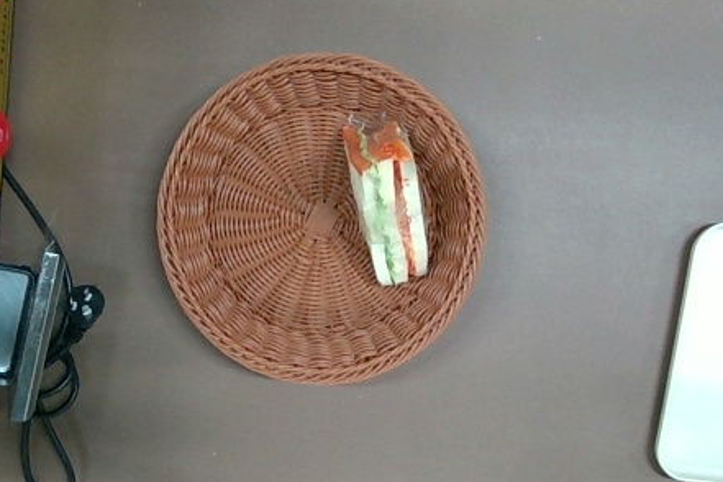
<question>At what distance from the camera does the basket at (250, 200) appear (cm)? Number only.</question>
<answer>59.8</answer>
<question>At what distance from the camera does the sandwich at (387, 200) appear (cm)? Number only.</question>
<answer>50.9</answer>
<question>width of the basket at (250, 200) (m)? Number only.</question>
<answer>0.293</answer>
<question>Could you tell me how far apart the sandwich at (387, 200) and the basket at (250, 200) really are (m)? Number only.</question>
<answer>0.151</answer>
